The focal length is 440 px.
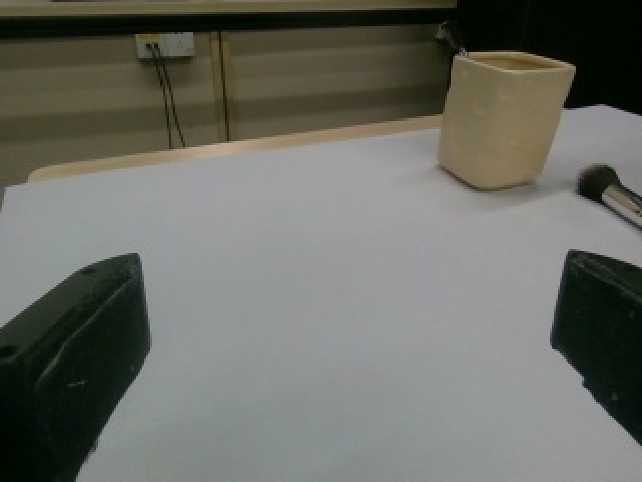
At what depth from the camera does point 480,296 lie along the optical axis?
0.934ft

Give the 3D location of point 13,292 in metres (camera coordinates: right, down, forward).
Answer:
(-0.198, 0.033, 0.272)

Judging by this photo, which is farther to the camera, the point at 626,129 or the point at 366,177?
the point at 626,129

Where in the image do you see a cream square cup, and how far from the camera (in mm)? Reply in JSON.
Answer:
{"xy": [502, 119], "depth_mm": 371}

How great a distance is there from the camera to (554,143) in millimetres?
525

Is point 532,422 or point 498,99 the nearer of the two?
point 532,422

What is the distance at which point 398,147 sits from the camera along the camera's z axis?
0.50 m

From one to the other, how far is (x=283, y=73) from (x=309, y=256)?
4.581 ft

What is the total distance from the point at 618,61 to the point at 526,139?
90.9 cm

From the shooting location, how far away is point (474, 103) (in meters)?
0.39

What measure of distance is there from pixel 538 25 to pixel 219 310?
135.6 centimetres

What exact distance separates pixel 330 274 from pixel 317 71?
1.47 m

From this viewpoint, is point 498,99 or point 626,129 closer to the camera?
point 498,99

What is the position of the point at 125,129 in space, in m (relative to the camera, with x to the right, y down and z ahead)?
(-0.644, -0.366, 1.407)

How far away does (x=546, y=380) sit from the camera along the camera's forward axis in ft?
0.75

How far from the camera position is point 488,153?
0.39m

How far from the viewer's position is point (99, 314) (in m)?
0.07

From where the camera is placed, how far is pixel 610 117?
0.62 metres
